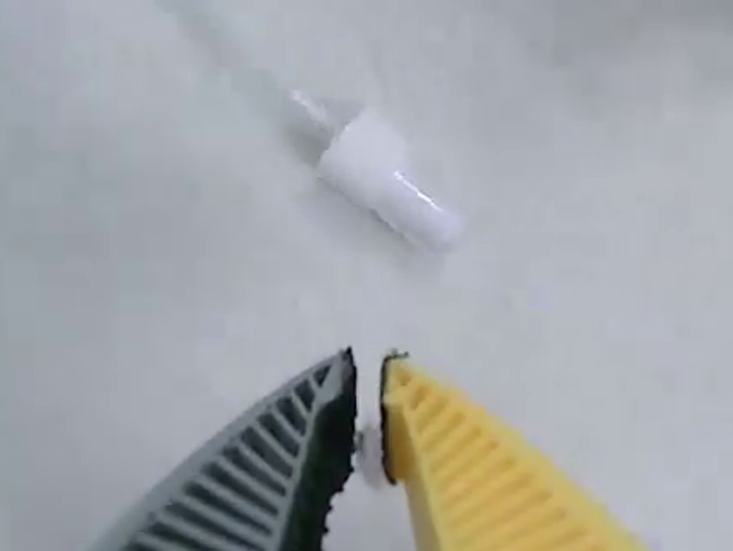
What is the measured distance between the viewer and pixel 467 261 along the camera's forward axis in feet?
0.719

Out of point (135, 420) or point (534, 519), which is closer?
point (534, 519)

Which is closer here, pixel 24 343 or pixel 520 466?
pixel 520 466

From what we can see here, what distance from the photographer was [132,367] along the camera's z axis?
9.99 inches

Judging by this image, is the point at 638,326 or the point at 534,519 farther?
the point at 638,326

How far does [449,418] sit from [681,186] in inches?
4.86

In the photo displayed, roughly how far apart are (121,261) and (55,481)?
0.267 ft

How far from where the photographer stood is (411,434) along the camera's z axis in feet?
0.372

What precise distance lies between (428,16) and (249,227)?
8.2 centimetres

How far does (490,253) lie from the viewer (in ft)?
0.712

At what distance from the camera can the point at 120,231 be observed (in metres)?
0.248

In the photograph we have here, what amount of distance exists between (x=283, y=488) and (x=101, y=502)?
0.188 meters

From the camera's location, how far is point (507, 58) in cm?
21.2

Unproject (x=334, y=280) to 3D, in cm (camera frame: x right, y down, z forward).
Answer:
(-0.9, 0.2, 23.1)

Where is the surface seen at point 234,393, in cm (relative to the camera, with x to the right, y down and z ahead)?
(-4.1, 3.7, 24.5)

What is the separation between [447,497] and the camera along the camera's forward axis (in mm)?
101

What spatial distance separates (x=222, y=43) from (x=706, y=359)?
0.166 meters

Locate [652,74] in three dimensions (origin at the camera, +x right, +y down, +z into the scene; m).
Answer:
(0.078, -0.055, 0.204)

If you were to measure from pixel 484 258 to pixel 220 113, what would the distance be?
0.297ft

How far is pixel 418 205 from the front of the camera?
0.717 ft

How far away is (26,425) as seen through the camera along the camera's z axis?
10.59 inches
